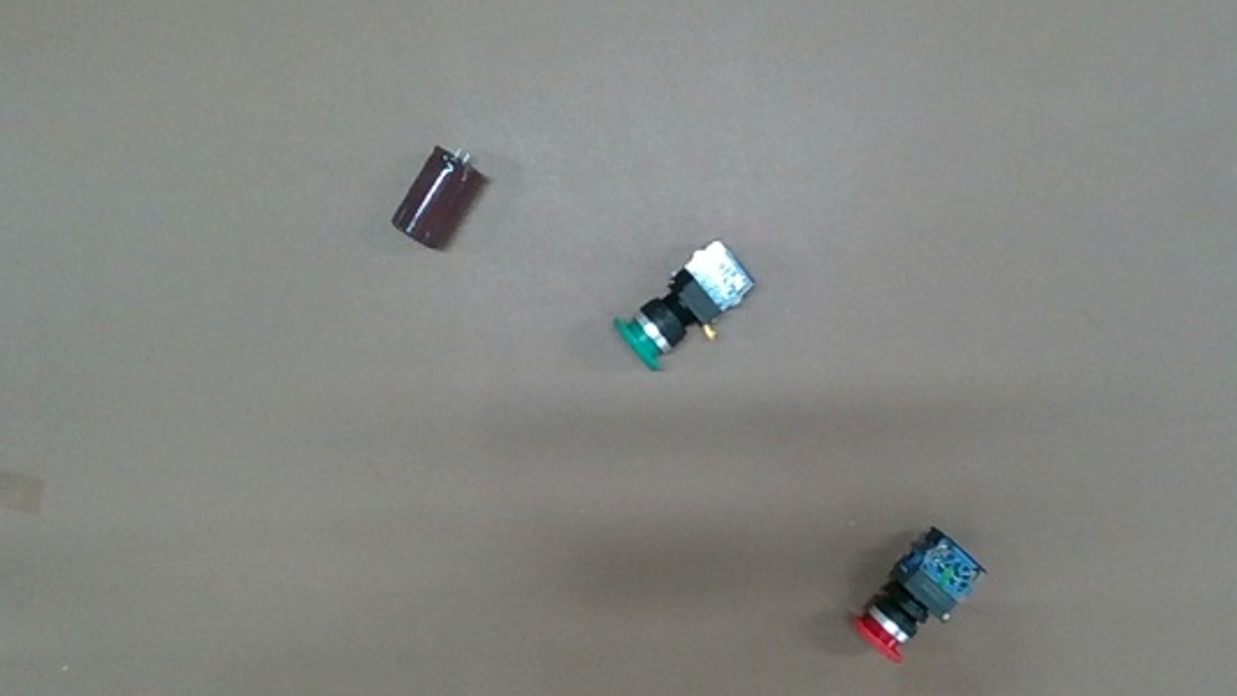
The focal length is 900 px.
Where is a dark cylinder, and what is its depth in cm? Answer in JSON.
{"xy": [430, 212], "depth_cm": 50.0}
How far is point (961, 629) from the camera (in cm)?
56.0
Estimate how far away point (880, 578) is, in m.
0.555
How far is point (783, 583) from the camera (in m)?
0.555
